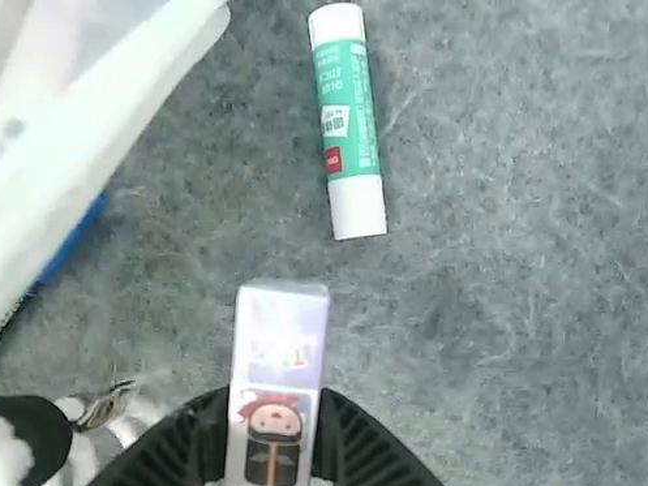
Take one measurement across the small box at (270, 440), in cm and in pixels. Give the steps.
Actual size ≈ 1.7 cm
Edges: (227, 437), (312, 444)
Apparent size = sqrt((312 - 227)^2 + (444 - 437)^2) = 85 px
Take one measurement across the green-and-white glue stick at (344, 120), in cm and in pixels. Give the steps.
Actual size ≈ 2.0 cm
Edges: (320, 124), (373, 117)
Apparent size = sqrt((373 - 320)^2 + (124 - 117)^2) = 53 px
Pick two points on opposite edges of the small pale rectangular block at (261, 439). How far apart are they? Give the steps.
Actual size ≈ 1.7 cm
Edges: (227, 436), (311, 444)
Apparent size = sqrt((311 - 227)^2 + (444 - 436)^2) = 84 px
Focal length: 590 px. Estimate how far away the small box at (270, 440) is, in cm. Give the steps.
Distance from the camera = focal length * actual size / apparent size = 590 * 1.7 / 85 = 11.8 cm
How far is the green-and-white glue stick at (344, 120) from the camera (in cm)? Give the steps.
Distance from the camera = focal length * actual size / apparent size = 590 * 2.0 / 53 = 22.3 cm
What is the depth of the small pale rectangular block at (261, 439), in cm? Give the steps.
Distance from the camera = focal length * actual size / apparent size = 590 * 1.7 / 84 = 11.9 cm
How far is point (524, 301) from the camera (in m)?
0.238
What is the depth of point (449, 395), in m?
0.239
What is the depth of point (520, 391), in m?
0.241
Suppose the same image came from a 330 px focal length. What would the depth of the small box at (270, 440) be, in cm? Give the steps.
Distance from the camera = focal length * actual size / apparent size = 330 * 1.7 / 85 = 6.6 cm
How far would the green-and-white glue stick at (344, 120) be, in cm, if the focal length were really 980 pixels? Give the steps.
Distance from the camera = focal length * actual size / apparent size = 980 * 2.0 / 53 = 37.0 cm
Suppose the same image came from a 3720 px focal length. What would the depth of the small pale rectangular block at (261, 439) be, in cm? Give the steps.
Distance from the camera = focal length * actual size / apparent size = 3720 * 1.7 / 84 = 75.3 cm
